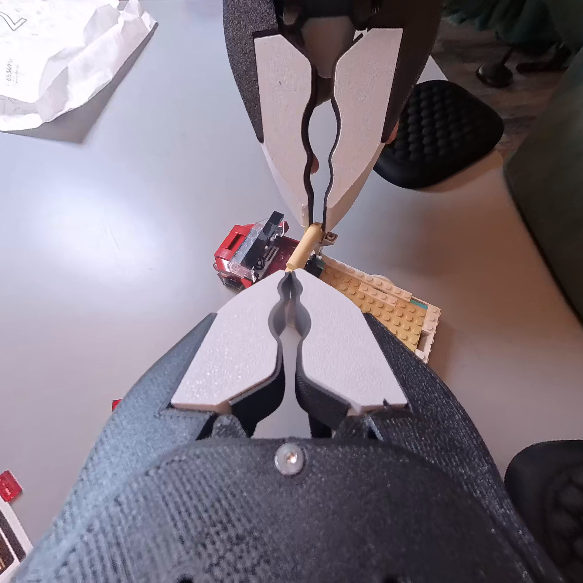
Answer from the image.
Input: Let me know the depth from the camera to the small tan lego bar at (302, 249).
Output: 0.149 meters.
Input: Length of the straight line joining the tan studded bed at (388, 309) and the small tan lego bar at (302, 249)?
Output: 0.092 meters.
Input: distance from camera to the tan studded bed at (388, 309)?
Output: 0.193 meters.
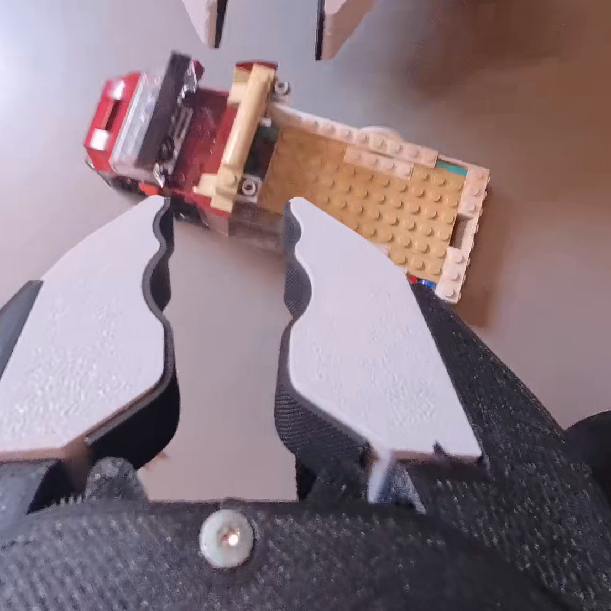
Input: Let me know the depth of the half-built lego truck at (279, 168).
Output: 0.202 meters.
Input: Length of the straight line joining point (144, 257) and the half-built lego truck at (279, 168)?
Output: 0.122 meters.
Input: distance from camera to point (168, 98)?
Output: 0.162 meters.
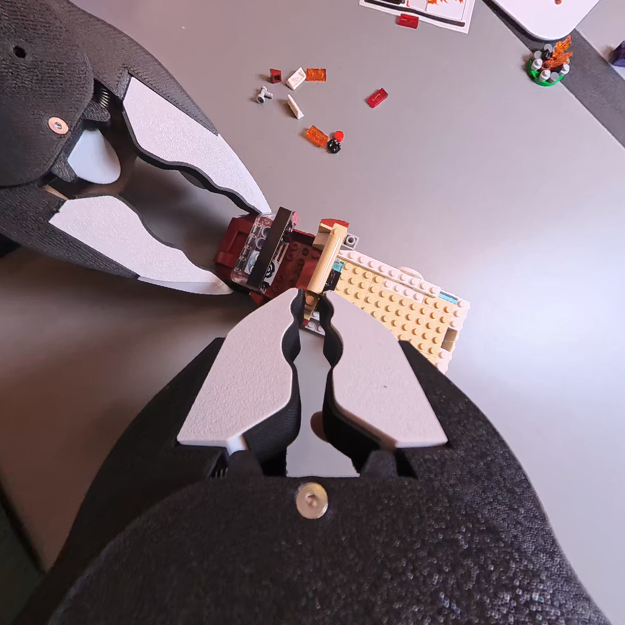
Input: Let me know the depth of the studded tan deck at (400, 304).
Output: 0.192 meters.
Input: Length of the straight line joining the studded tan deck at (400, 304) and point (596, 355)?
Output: 0.178 meters.
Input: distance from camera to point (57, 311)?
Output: 0.199 meters.
